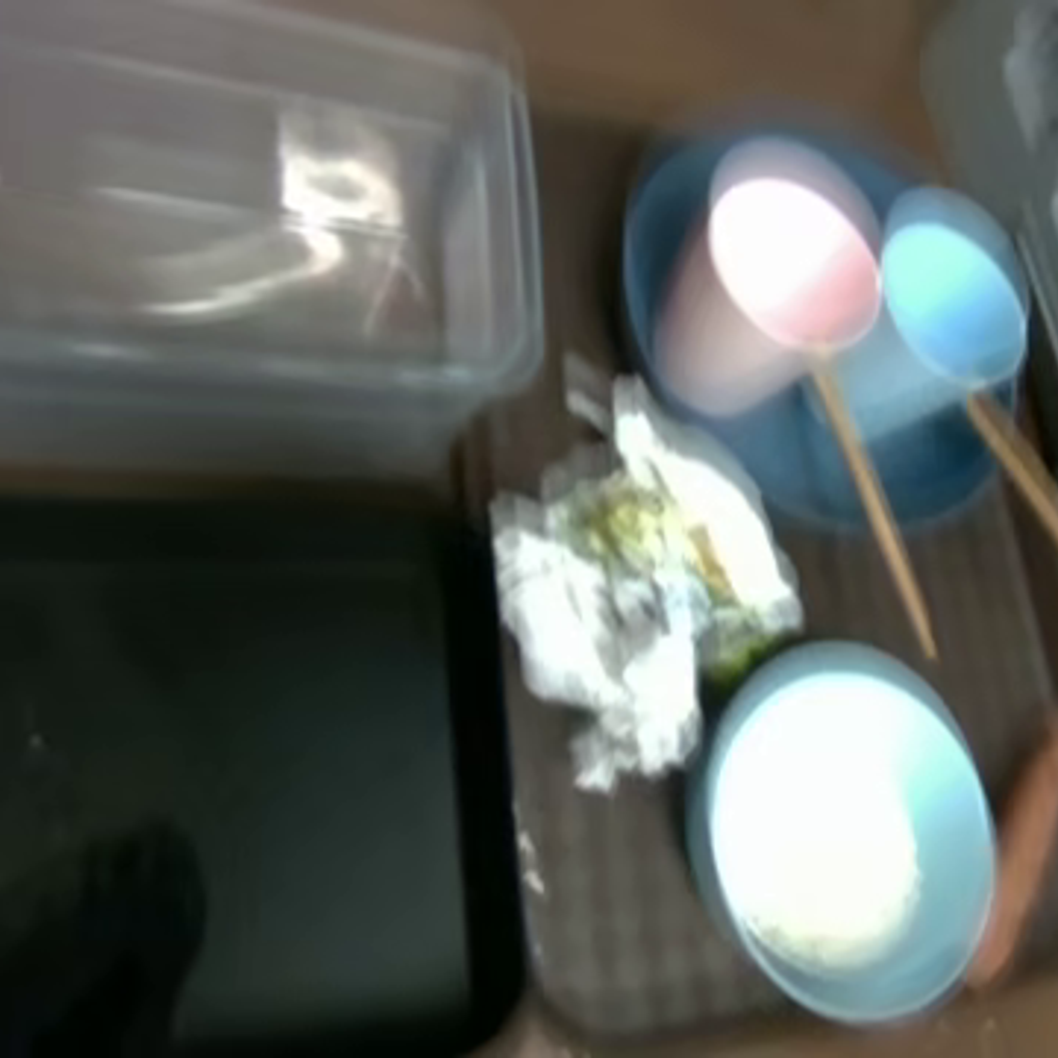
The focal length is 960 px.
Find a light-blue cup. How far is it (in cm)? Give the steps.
Position in the image: (830, 700)
Opposite edges: (727, 709), (972, 954)
Apparent size = √((972 − 727)² + (954 − 709)²) = 346 px
Real size ≈ 12.7 cm
Distance = focal length × real size / apparent size = 960 × 12.7 / 346 = 35.2 cm
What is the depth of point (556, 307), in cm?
42.6
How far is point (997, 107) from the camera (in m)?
0.527
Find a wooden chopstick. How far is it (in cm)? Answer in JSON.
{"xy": [1006, 442], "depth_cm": 42.8}
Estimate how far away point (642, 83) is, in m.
0.498
